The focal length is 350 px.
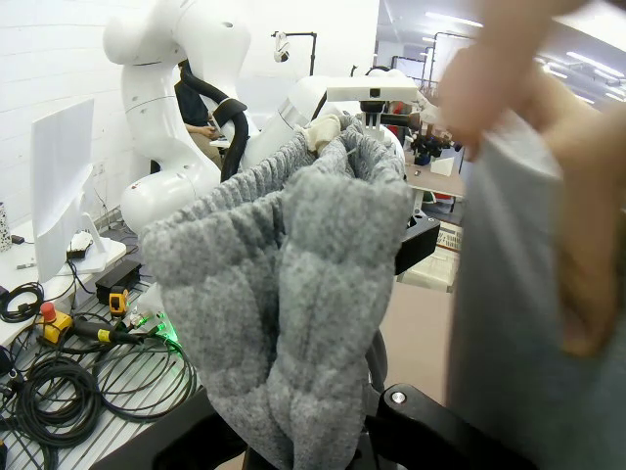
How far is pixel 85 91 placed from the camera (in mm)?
2066

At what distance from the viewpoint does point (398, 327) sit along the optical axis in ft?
2.266

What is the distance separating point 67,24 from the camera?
64.33 inches

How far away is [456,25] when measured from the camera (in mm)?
4134

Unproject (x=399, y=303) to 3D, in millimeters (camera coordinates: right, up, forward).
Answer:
(192, -129, 767)

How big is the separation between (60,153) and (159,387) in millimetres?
581

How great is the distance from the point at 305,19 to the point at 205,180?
3410 mm

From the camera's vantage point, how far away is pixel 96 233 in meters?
0.918

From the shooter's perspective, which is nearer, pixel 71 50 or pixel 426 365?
pixel 426 365

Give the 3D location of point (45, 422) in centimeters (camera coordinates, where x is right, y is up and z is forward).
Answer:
(-51.5, -34.1, 47.7)

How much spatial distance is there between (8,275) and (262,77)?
2.493 meters

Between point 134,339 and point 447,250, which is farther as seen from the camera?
point 447,250

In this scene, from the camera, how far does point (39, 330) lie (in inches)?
25.73

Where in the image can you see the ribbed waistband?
[292, 295]

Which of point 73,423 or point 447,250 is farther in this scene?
point 447,250

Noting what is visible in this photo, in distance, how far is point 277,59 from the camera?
229.9 centimetres

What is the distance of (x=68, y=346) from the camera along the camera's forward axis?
676mm

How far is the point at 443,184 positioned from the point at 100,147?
264.1 cm
